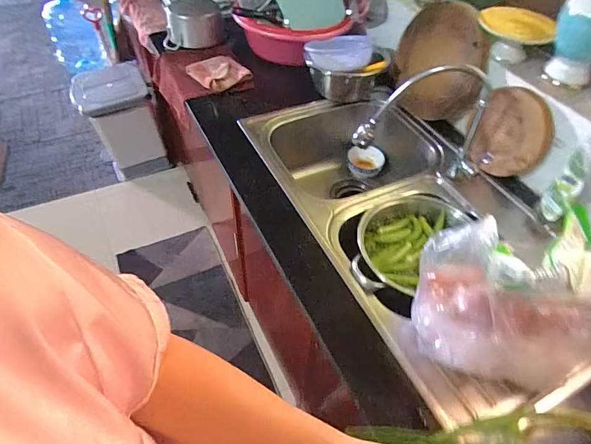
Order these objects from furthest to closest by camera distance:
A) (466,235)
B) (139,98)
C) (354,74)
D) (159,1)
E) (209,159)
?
(209,159)
(139,98)
(159,1)
(354,74)
(466,235)

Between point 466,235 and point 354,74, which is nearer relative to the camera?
point 466,235

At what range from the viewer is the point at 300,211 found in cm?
80.2

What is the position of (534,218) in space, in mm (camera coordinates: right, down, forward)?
(515, -8, 798)

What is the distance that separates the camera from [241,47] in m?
1.287

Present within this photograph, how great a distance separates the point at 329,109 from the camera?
109.6 cm

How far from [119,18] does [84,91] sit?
2.885 feet

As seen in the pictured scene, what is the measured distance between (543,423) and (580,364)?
0.443 ft

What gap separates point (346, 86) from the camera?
40.64 inches

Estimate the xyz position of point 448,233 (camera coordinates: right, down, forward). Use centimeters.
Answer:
(22.3, 1.6, 54.5)

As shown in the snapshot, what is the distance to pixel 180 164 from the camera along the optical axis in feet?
6.829

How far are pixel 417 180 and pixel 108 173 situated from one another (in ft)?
5.824

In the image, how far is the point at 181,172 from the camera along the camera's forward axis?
206.5 cm

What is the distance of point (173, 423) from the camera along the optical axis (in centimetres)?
34.0

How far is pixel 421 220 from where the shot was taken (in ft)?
2.784

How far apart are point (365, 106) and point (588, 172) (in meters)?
0.565

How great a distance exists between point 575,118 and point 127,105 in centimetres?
169.4

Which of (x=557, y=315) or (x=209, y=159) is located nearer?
(x=557, y=315)

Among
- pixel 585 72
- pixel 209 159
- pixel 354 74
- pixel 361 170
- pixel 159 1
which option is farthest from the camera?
pixel 209 159

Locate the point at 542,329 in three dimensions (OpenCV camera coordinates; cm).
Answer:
(36.4, 15.8, 54.4)

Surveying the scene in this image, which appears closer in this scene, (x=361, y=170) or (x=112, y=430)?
(x=112, y=430)

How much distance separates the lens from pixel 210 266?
5.496ft

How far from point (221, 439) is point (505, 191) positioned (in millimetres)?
772
